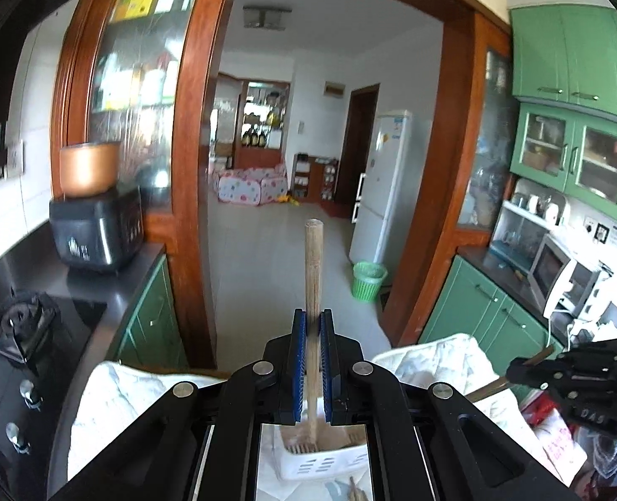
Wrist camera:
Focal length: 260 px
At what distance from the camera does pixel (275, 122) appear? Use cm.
422.9 centimetres from the camera.
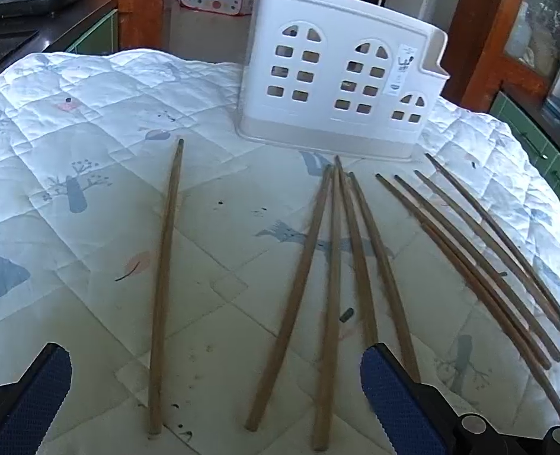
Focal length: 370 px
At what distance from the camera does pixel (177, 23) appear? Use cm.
289.7 centimetres from the camera.
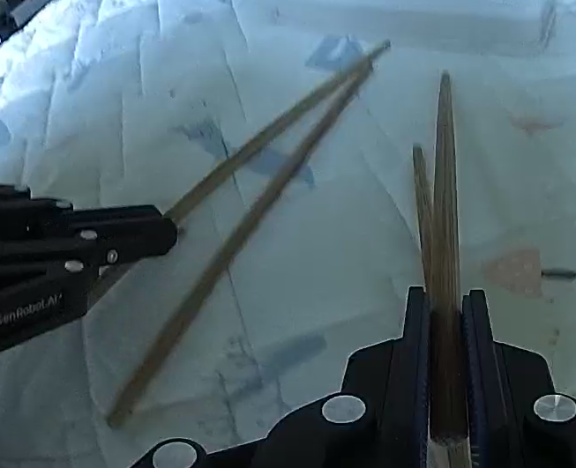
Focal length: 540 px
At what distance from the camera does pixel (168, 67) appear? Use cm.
37.1 centimetres from the camera.
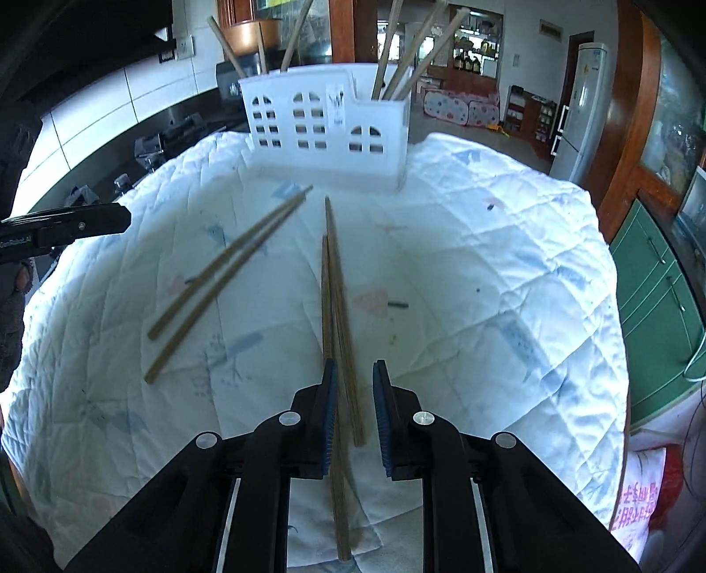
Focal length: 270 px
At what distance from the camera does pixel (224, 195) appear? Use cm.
30.6 centimetres from the camera.
